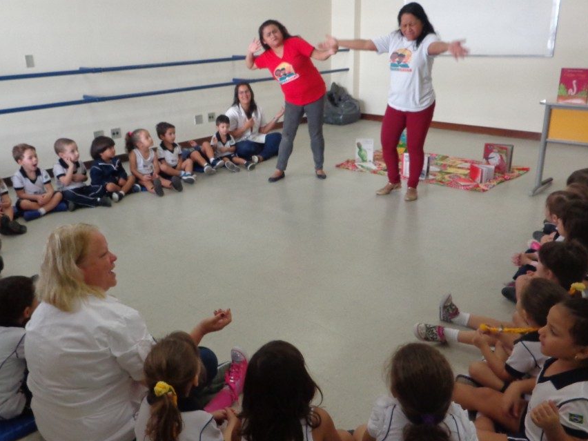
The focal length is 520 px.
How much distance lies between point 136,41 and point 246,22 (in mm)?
1581

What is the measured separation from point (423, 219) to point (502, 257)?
0.77 metres

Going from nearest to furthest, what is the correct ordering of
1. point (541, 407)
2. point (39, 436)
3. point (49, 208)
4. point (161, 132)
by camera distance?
point (541, 407) → point (39, 436) → point (49, 208) → point (161, 132)

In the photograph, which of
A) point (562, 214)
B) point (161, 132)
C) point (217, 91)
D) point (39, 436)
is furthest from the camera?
point (217, 91)

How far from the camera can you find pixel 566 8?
5.47 meters

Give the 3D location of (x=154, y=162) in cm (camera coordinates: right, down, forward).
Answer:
(-129, -54, 477)

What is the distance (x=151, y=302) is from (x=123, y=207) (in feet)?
5.82

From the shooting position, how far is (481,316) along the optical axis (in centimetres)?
246

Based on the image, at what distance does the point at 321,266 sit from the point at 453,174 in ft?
7.44

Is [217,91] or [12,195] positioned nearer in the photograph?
[12,195]

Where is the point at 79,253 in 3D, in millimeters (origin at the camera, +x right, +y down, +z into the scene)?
(-654, 101, 1561)

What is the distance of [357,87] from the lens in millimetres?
7597

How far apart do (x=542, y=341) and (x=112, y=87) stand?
5.13 m

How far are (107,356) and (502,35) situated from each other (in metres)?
5.86

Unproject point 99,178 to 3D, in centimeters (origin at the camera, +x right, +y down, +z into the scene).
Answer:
(-169, -37, 447)

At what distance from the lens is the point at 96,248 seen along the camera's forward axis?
1.60 meters

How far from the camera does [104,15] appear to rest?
532cm

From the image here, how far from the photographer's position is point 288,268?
10.1ft

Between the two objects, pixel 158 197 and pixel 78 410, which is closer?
pixel 78 410

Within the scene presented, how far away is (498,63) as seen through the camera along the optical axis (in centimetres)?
609

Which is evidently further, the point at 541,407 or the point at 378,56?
the point at 378,56

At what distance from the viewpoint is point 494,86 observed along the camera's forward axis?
620 centimetres

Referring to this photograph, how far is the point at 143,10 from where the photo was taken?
5.60m
